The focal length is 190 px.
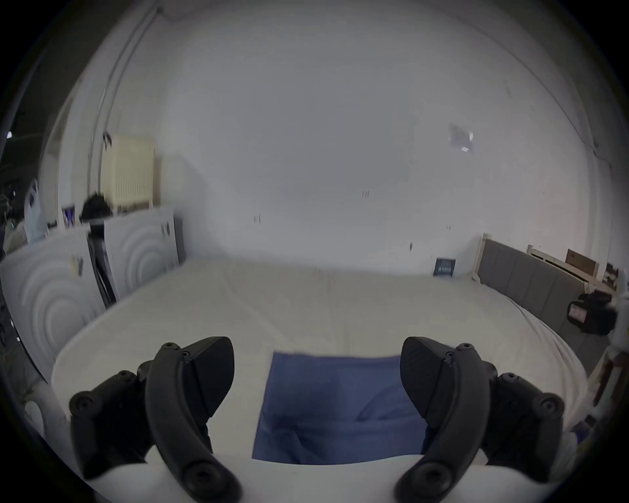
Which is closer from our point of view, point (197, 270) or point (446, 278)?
point (197, 270)

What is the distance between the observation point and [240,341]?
483 mm

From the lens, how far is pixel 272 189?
3.493ft

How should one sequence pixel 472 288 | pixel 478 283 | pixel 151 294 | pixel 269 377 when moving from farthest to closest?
pixel 478 283 → pixel 472 288 → pixel 151 294 → pixel 269 377

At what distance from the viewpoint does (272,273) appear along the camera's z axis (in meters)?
0.969

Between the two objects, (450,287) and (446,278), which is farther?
(446,278)

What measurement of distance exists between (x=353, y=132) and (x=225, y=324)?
3.753ft

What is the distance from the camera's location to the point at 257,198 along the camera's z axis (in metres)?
1.085

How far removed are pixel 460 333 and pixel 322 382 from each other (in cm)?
54.8

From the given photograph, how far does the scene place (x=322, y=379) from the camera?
15.27 inches

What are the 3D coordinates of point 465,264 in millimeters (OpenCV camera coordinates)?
(1124, 89, 1099)

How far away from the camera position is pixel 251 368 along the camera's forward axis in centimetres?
39.8

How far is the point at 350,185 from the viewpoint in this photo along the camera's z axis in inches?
40.48

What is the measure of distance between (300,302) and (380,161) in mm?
891

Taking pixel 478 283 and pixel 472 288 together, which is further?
pixel 478 283

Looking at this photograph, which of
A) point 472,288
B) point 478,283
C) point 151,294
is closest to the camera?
point 151,294

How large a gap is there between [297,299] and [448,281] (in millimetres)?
969

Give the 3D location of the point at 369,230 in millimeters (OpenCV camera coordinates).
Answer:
(330, -130, 1093)

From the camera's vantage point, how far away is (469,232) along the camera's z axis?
1.036 meters

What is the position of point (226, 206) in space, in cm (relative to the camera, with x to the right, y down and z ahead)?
(-58.0, -29.8, 111.3)

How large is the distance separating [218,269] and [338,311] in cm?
68.8

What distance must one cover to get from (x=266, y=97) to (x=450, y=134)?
1.222 meters

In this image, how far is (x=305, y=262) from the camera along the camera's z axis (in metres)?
1.170
